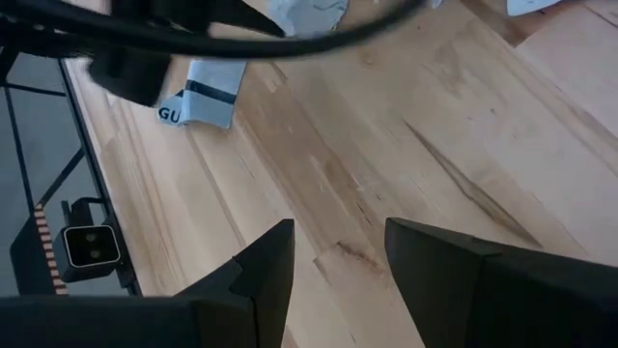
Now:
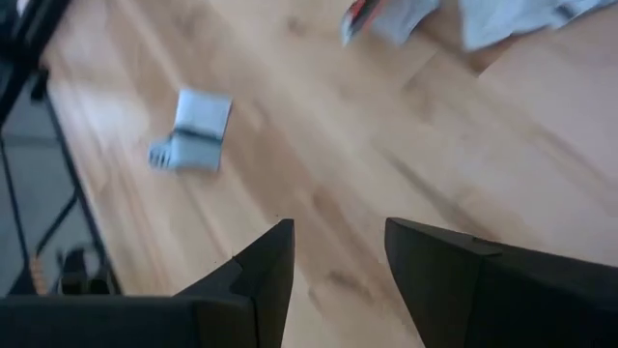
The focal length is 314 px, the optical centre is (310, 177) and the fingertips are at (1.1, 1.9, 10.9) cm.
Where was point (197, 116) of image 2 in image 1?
[210, 74]
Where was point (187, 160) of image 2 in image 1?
[198, 117]
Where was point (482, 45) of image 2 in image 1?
[528, 11]
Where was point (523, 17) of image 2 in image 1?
out of view
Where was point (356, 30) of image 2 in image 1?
out of view
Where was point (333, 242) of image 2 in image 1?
[343, 211]
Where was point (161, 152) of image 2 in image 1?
[171, 107]
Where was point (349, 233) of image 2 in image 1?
[359, 204]
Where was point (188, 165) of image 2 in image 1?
[199, 122]
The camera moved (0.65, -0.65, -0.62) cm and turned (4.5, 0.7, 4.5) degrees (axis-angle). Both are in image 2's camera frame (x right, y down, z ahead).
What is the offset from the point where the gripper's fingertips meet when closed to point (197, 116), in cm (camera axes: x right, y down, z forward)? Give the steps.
Match in image 1: (210, 74)
Lens distortion: small, but the point shifts too little to triangulate reliably
Depth ≈ 27.1 cm
Right of the camera = (x - centre x) * depth / focal length = (197 - 310) * 27.1 / 314 = -9.8 cm
Down from the camera = (y - centre y) * depth / focal length = (116 - 177) * 27.1 / 314 = -5.3 cm
From the fingertips = (right, down, depth) - fingertips = (-9.8, -5.3, 27.1) - (1.1, 1.9, 10.9) = (-10.9, -7.2, 16.2) cm
Between the fingers? no
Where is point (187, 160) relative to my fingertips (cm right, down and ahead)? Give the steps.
Match in image 1: (198, 117)
Lens distortion: small
Corrected for the turn = (198, 117) rotated by (-4.5, -0.7, -4.5) degrees = (192, 151)
Disparity in y = 151 - 160 = -9 px, too small to triangulate
Depth ≈ 26.4 cm
Right of the camera = (x - centre x) * depth / focal length = (187 - 310) * 26.4 / 314 = -10.3 cm
Down from the camera = (y - centre y) * depth / focal length = (160 - 177) * 26.4 / 314 = -1.4 cm
From the fingertips = (right, down, depth) - fingertips = (-10.3, -1.4, 26.4) - (1.1, 1.9, 10.9) = (-11.4, -3.3, 15.5) cm
Between the fingers? no
